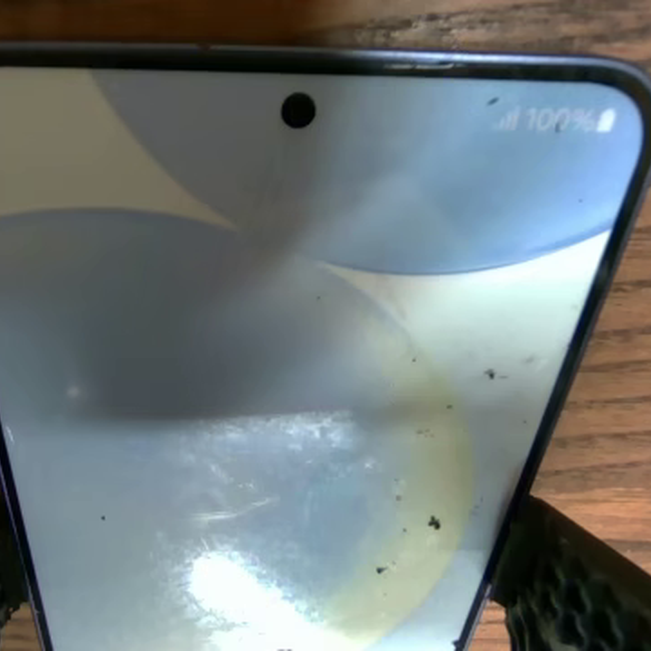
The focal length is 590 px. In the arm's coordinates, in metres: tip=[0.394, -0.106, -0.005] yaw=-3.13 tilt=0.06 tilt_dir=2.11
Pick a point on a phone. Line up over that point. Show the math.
Phone: pixel (283, 241)
Where the gripper would land: (232, 534)
Error right in the image ≈ 0.006 m
Error up in the image ≈ 0.050 m
Image right, in the arm's axes = (cos(yaw), sin(yaw)) = (cos(-3.13), sin(-3.13)) = (-1.000, -0.012)
Image up, in the arm's axes = (-sin(yaw), cos(yaw)) = (0.012, -1.000)
Move = error right · image right + error up · image up = 0.006 · (-1.000, -0.012) + 0.050 · (0.012, -1.000) = (-0.005, -0.050) m
Goal = tip + move = (0.394, -0.106) + (-0.005, -0.050) = (0.389, -0.156) m
Distance to move = √((-0.005)² + (-0.050)²) = 0.050 m
Lined up before moving (within 0.02 m)? 0.050 ≥ 0.02, so no
